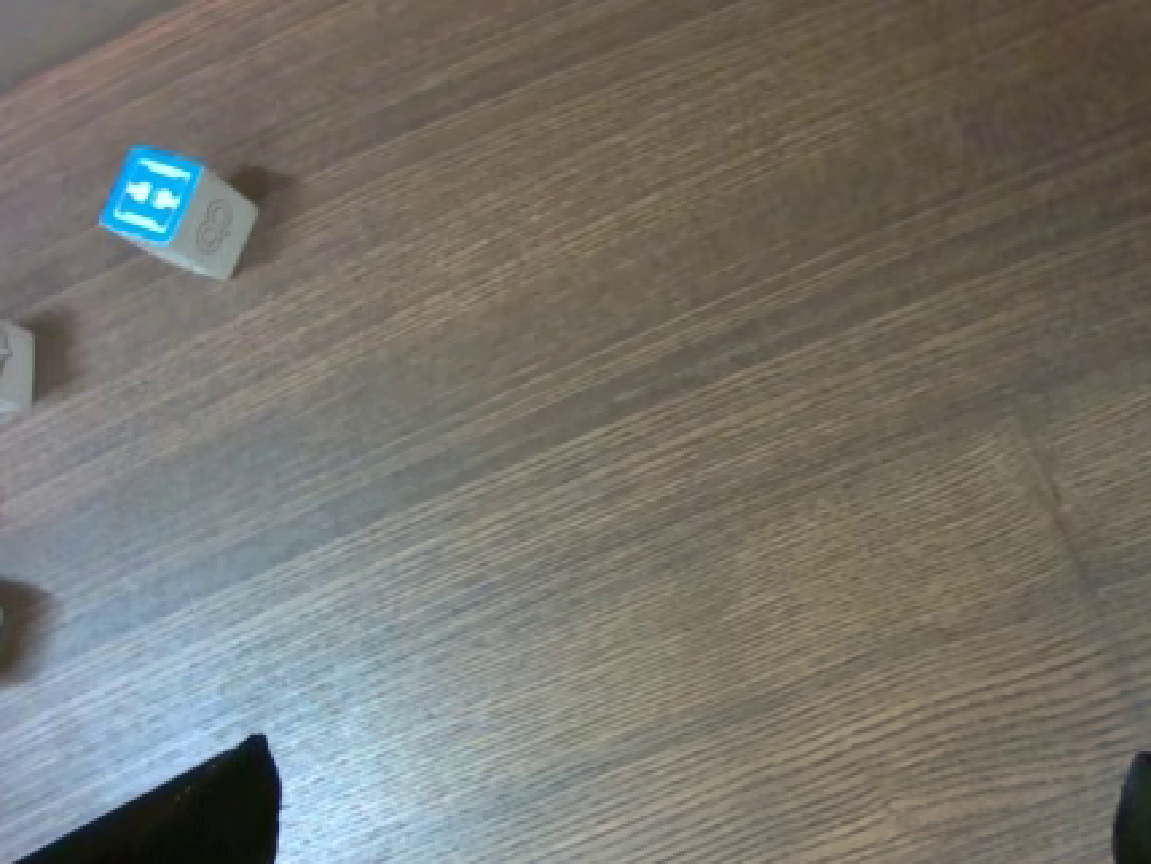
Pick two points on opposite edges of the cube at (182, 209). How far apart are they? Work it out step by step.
True size ≈ 3.3 cm
Opposite edges: (162, 255), (202, 164)
Size in pixels = sqrt((202 - 162)^2 + (255 - 164)^2) = 99 px
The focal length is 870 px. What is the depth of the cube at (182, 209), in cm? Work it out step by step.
Distance from the camera = focal length * true size / size in pixels = 870 * 3.3 / 99 = 29.0 cm
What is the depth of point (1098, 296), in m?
0.265
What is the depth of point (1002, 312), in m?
0.269
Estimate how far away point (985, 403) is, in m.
0.263
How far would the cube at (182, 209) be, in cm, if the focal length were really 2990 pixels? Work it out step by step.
Distance from the camera = focal length * true size / size in pixels = 2990 * 3.3 / 99 = 99.7 cm
